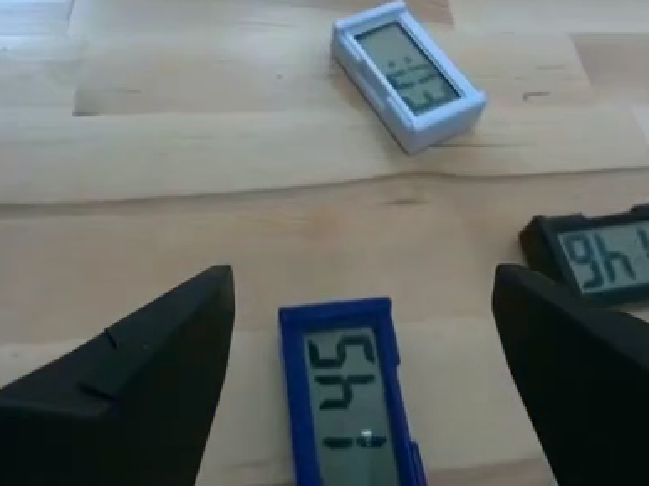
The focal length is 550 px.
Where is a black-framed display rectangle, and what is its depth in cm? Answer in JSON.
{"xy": [631, 252], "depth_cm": 18.3}
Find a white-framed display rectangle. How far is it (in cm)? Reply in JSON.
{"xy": [410, 76], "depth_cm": 21.6}
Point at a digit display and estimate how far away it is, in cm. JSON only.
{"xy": [351, 411], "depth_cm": 15.1}
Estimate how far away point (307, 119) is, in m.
0.215
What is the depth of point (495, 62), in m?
0.240
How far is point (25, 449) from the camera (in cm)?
4.3
